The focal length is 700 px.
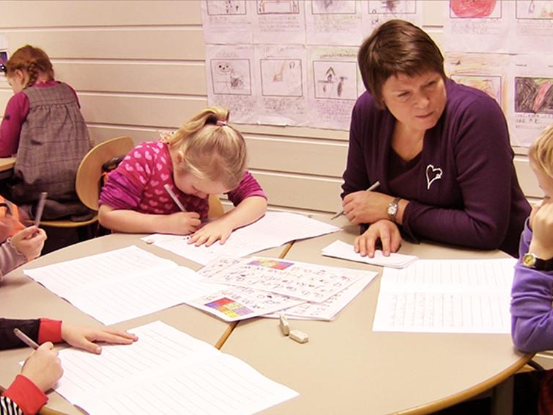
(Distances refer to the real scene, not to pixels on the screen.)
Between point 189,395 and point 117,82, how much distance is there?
8.46ft

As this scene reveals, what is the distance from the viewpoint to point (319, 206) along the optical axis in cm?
316

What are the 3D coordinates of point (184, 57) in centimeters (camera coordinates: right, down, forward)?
(-43, -70, 327)

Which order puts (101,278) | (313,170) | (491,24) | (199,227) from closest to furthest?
(101,278) → (199,227) → (491,24) → (313,170)

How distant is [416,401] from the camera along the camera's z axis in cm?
119

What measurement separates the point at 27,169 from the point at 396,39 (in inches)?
81.2

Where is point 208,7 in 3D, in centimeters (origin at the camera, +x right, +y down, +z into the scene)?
(-30, -89, 312)

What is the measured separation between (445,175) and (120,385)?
1.09 m

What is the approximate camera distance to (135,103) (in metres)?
3.50

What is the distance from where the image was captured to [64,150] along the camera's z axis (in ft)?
10.9

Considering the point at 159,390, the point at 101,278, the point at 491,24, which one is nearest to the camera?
the point at 159,390

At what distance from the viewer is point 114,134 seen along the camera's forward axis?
3637 mm

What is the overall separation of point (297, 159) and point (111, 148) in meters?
0.82

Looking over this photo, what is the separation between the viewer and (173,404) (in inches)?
46.9

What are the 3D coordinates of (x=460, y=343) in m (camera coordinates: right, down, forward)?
(0.36, 0.27, 1.38)

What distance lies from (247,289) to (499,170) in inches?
29.2

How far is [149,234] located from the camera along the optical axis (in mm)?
2121

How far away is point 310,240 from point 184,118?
5.10ft

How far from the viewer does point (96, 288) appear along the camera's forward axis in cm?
172

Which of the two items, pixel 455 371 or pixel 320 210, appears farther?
pixel 320 210

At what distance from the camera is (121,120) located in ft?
11.7

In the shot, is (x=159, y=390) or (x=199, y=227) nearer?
(x=159, y=390)

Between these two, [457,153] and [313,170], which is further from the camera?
[313,170]
